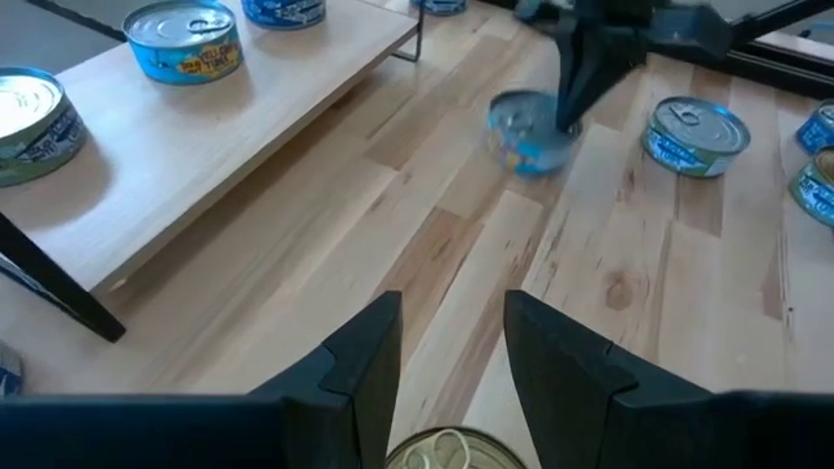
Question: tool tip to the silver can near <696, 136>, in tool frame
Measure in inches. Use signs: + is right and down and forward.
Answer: 9.5, -0.5, 11.6

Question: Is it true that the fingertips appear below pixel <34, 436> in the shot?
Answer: no

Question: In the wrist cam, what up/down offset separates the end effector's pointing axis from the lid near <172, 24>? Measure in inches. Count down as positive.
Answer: -4.1

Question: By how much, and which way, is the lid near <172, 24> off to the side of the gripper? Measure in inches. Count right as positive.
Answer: -8.4

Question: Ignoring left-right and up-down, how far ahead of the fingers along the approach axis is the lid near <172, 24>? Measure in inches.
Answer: 11.2

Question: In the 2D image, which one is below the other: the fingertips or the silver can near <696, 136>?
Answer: the fingertips

